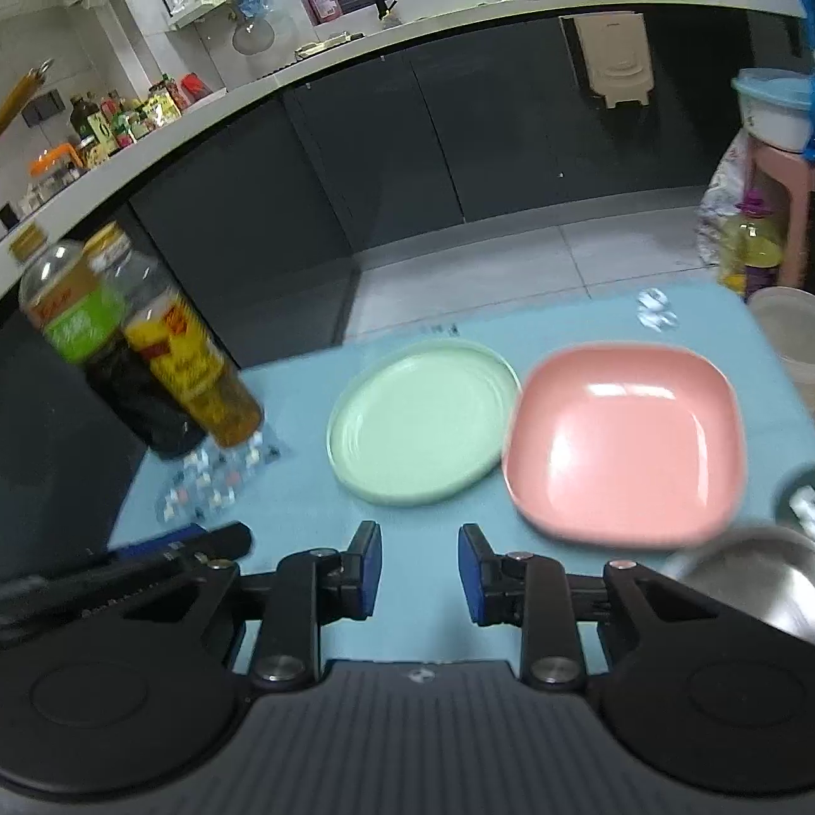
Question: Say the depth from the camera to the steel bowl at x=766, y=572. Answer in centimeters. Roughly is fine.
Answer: About 19 cm

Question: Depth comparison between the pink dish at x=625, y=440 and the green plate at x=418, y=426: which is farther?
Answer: The green plate

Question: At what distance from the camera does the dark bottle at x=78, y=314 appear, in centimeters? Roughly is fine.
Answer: About 29 cm

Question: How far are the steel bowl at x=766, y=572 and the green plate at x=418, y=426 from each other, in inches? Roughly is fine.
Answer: About 10 in

